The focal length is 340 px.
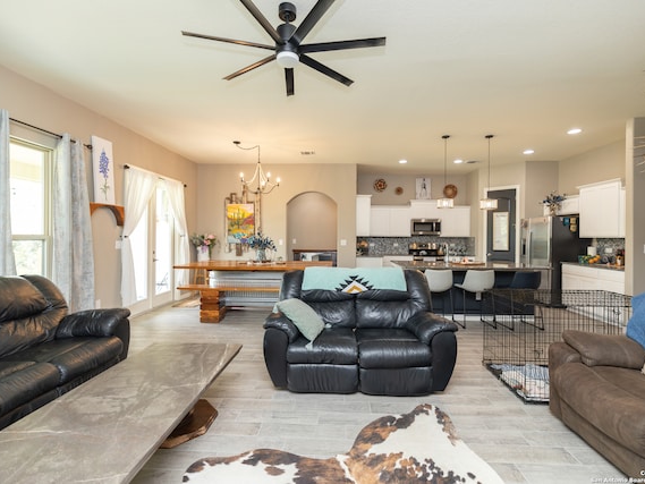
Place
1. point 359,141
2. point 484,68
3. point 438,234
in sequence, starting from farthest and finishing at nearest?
1. point 438,234
2. point 359,141
3. point 484,68

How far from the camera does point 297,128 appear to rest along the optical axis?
5129 mm

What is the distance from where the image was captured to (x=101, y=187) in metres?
4.60

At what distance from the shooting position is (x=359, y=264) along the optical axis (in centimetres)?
795

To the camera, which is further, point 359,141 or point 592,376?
point 359,141

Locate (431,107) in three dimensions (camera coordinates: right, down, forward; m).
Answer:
(1.34, -1.66, 4.23)

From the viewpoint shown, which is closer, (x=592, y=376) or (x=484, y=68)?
(x=592, y=376)

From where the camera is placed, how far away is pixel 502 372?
3.21 meters

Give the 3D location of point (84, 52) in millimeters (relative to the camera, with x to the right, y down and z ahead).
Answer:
(-2118, -1685, 3081)

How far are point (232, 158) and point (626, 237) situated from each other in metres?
6.63

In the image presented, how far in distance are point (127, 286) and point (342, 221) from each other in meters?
4.22

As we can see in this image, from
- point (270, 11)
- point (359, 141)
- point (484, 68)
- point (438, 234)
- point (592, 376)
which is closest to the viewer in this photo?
point (592, 376)

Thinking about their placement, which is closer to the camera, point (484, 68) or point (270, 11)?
point (270, 11)

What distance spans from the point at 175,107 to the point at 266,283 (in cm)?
279

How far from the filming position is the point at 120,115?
15.3 ft

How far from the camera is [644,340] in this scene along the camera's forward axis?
230cm

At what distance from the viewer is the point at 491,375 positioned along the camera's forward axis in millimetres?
3221

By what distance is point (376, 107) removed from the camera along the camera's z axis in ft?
13.9

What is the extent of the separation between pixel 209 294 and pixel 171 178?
2642mm

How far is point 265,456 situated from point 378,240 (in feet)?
23.1

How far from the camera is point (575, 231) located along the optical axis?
6040mm

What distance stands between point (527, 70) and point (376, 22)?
5.62 feet

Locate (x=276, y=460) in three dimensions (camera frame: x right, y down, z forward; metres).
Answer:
(-0.26, 1.24, 1.95)
